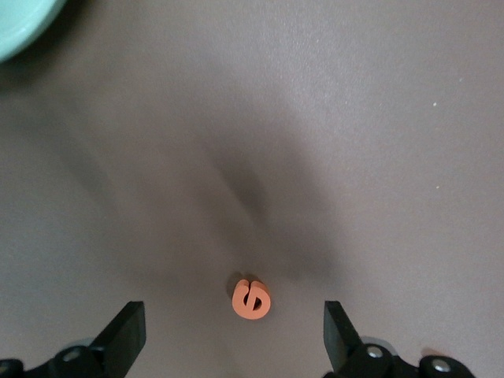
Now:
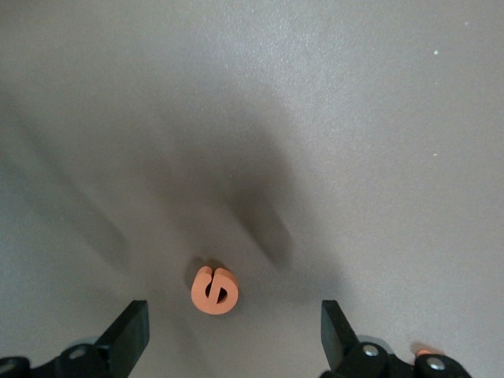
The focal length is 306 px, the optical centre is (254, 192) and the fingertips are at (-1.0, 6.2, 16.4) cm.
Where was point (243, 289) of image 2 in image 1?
[275, 298]
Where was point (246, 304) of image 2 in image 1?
[277, 310]
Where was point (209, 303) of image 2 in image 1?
[246, 310]
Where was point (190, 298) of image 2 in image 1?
[231, 305]
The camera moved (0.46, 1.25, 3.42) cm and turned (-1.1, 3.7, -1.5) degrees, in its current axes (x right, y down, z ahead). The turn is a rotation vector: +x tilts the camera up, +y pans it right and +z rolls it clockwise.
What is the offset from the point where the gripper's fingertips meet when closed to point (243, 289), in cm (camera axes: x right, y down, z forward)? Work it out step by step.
In image 1: (275, 298)
Lens distortion: small
Corrected for the turn = (275, 298) rotated by (1.1, -3.7, 1.5) degrees = (252, 292)
Parallax in x = 252 - 243 = 9 px, too small to triangulate
Depth ≈ 17.1 cm
Right of the camera = (x - centre x) × depth / focal length = (243 - 254) × 17.1 / 306 = -0.6 cm
Down from the camera = (y - centre y) × depth / focal length = (289 - 192) × 17.1 / 306 = 5.4 cm
Offset = (right, down, depth) - fingertips = (-0.6, 5.4, 17.1) - (-1.0, 6.2, 16.4) = (0.4, -0.8, 0.7) cm
Between the fingers? maybe
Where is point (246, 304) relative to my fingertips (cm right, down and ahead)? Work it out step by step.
In image 1: (277, 310)
Lens distortion: small
Corrected for the turn = (277, 310) rotated by (1.1, -3.7, 1.5) degrees = (254, 303)
Parallax in x = 254 - 246 = 8 px, too small to triangulate
Depth ≈ 17.4 cm
Right of the camera = (x - centre x) × depth / focal length = (246 - 254) × 17.4 / 306 = -0.5 cm
Down from the camera = (y - centre y) × depth / focal length = (304 - 192) × 17.4 / 306 = 6.4 cm
Offset = (right, down, depth) - fingertips = (-0.5, 6.4, 17.4) - (-1.0, 6.2, 16.4) = (0.5, 0.2, 1.0) cm
Between the fingers? maybe
